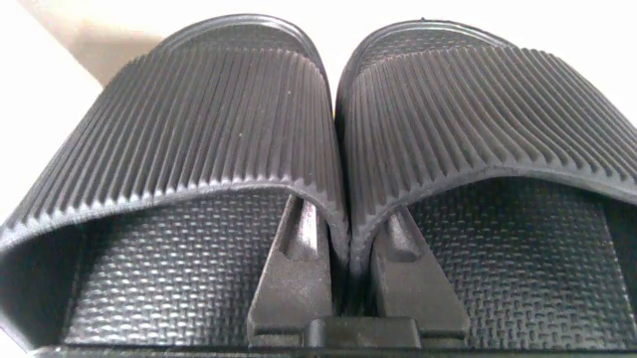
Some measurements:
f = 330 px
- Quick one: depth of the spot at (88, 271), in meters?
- 0.105 meters
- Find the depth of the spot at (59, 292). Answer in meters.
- 0.100 meters
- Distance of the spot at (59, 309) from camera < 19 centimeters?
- yes
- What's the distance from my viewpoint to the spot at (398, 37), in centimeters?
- 13.2 centimeters
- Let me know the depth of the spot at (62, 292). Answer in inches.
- 4.0 inches
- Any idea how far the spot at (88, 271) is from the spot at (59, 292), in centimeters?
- 0.9 centimeters
